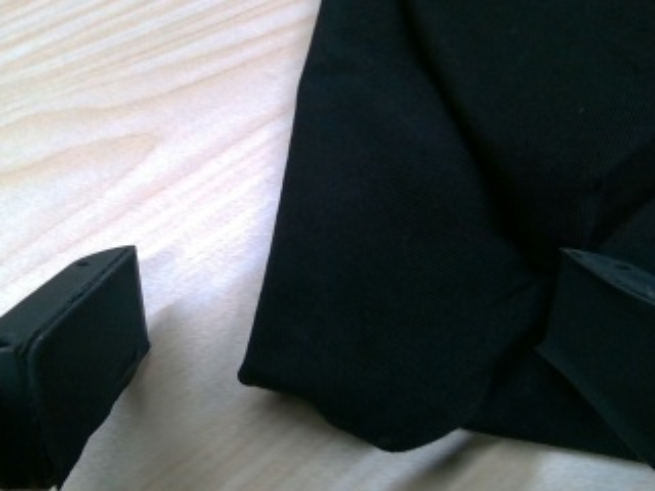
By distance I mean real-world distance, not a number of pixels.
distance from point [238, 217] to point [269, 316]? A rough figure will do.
33 mm
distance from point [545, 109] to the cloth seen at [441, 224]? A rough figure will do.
55 mm
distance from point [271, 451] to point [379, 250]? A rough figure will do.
49 mm
